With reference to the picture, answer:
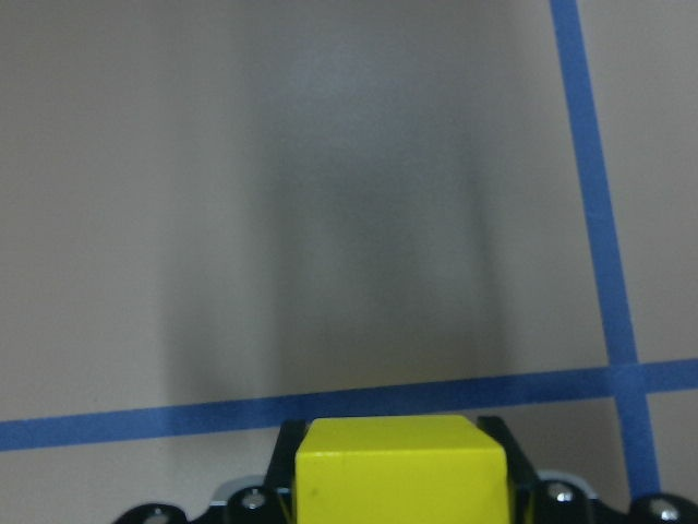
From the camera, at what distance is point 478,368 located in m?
0.172

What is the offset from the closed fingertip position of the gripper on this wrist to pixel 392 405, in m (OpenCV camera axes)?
(0.001, -0.010, 0.011)

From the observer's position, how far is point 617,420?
0.168m

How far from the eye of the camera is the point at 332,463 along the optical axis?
0.124 meters

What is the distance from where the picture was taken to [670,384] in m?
0.169

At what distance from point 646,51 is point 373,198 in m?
0.115

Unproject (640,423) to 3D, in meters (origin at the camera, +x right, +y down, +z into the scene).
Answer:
(0.096, 0.053, 0.167)

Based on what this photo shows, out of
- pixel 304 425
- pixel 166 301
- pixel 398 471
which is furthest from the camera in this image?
pixel 166 301

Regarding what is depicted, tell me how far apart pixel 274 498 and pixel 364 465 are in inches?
0.92

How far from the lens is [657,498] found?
0.105 metres

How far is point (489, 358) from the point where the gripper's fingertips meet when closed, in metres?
0.044

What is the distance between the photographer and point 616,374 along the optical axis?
0.170m

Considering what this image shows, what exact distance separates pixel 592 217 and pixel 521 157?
0.033m

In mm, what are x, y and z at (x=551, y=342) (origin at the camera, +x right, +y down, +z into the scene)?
(68, 27, 172)

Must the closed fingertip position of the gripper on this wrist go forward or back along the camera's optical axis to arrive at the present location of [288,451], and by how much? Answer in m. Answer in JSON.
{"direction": "back", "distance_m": 0.026}

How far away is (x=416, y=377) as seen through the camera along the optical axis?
0.172 meters

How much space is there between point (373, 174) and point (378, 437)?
92 mm

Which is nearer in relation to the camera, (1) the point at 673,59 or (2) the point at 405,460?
(2) the point at 405,460

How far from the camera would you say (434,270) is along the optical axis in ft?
0.582

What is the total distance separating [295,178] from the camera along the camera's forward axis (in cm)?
18.4

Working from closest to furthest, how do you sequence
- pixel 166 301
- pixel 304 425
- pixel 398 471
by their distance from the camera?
pixel 398 471 → pixel 304 425 → pixel 166 301

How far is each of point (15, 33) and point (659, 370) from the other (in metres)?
0.267

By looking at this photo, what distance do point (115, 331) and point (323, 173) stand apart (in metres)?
0.093

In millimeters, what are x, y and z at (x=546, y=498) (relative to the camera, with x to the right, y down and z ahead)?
(42, 50, 108)

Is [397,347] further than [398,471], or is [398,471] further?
[397,347]

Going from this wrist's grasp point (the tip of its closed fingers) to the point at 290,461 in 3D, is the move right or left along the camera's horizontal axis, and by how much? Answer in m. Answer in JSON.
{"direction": "left", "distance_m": 0.028}

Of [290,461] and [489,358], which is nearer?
[290,461]
